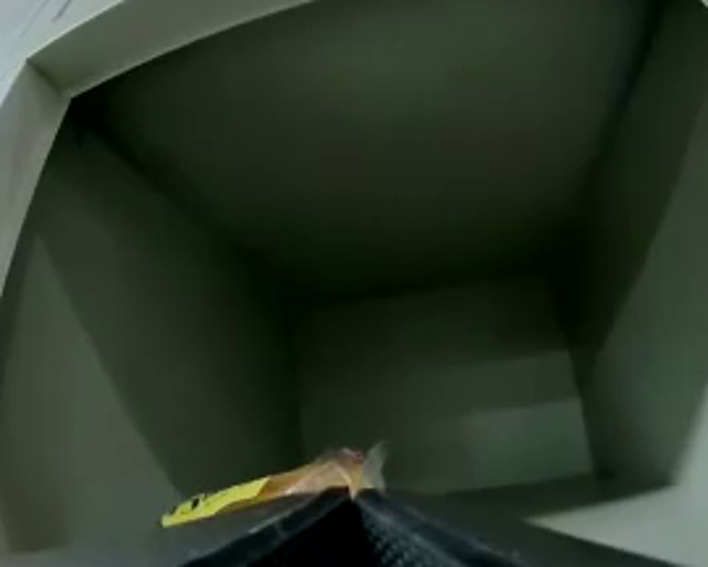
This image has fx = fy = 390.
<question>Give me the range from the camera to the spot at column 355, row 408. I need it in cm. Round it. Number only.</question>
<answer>45</answer>
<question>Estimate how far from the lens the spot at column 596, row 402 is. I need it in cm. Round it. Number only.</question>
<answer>34</answer>
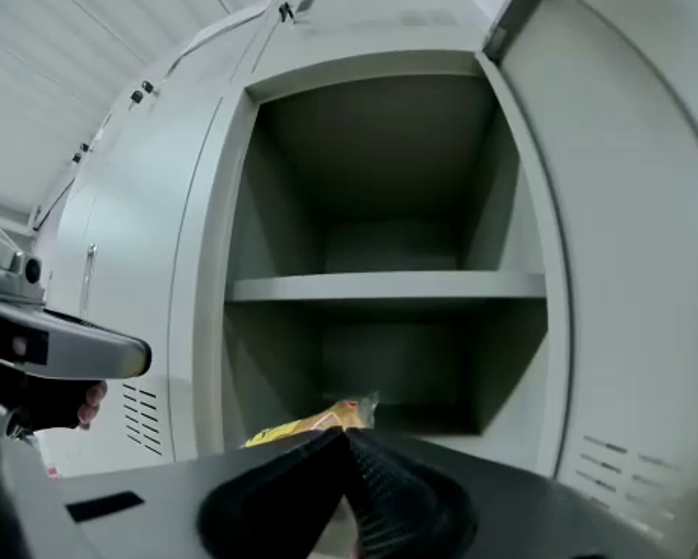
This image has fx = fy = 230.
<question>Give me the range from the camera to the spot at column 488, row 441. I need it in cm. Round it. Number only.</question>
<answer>25</answer>
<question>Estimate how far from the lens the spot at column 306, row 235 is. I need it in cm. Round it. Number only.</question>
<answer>46</answer>
